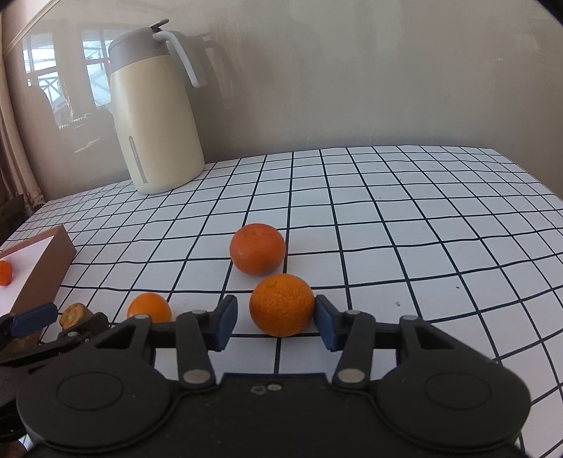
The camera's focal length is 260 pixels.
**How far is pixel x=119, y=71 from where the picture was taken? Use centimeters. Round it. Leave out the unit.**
28

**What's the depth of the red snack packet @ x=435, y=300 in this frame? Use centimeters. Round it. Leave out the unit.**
no red snack packet in view

